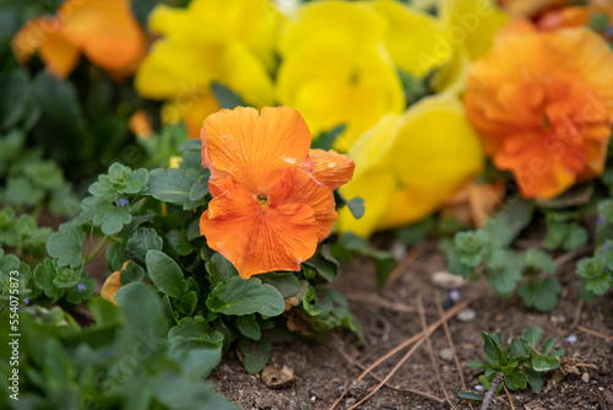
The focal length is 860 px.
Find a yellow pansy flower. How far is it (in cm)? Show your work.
Location: (411, 165)
Edges: (340, 230), (464, 116)
Size in the image = √((464 − 340)² + (230 − 116)²) = 168 px
Physical size ≈ 8.2 cm
Depth = focal length × physical size / size in the image = 860 × 8.2 / 168 = 42.0 cm
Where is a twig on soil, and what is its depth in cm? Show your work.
Location: (416, 336)
Edges: (358, 377), (467, 302)
Size in the image = √((467 − 358)² + (377 − 302)²) = 132 px
Physical size ≈ 5.9 cm
Depth = focal length × physical size / size in the image = 860 × 5.9 / 132 = 38.4 cm
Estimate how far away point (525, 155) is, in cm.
39.9
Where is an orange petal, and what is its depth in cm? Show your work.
Location: (258, 230)
Edges: (205, 211), (314, 251)
Size in the image = √((314 − 205)² + (251 − 211)²) = 116 px
Physical size ≈ 4.1 cm
Depth = focal length × physical size / size in the image = 860 × 4.1 / 116 = 30.4 cm
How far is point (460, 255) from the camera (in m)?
0.361
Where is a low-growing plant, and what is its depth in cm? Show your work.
Location: (515, 362)
Edges: (459, 393), (562, 350)
Size in the image = √((562 − 459)² + (393 − 350)²) = 112 px
Physical size ≈ 4.2 cm
Depth = focal length × physical size / size in the image = 860 × 4.2 / 112 = 32.2 cm
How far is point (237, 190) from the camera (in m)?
0.301
